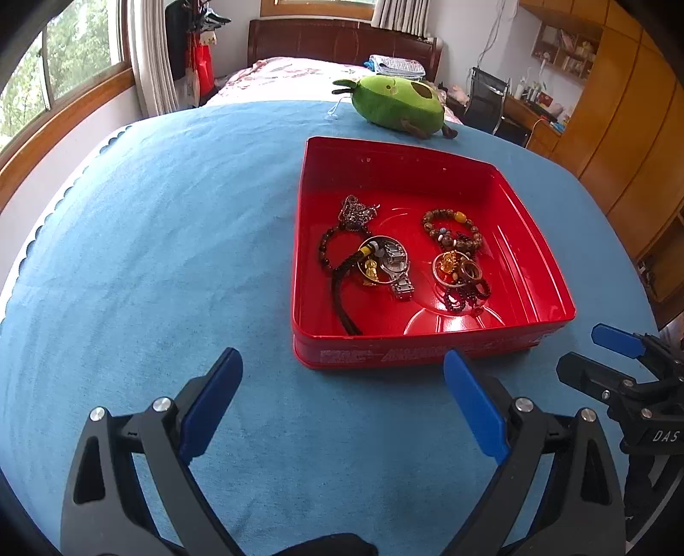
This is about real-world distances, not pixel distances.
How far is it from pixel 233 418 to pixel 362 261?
0.181 metres

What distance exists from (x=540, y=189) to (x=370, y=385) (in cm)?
56.0

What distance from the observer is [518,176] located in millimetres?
445

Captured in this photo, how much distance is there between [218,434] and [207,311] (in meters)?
0.109

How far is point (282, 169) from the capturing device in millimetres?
336

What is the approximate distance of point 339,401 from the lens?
19.0cm

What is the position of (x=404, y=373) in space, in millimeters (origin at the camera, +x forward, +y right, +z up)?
(209, 51, -77)

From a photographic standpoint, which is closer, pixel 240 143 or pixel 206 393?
pixel 206 393

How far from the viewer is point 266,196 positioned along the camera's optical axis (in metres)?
0.301

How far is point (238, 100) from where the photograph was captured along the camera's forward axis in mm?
1224

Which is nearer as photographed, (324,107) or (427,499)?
(427,499)

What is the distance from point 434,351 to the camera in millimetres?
184

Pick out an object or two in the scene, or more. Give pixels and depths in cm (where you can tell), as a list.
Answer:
- red tin box (529, 261): 24.2 cm
- brown bead bracelet (452, 231)
- green avocado plush toy (398, 105): 38.4 cm
- silver watch (395, 265): 25.3 cm

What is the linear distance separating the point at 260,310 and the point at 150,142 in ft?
1.583

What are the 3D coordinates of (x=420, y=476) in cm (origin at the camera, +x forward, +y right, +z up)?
(16.1, 6.0, -15.5)

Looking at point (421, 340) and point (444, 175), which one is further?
point (444, 175)

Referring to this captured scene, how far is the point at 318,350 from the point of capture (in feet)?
0.549

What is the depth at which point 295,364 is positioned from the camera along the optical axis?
0.202 meters
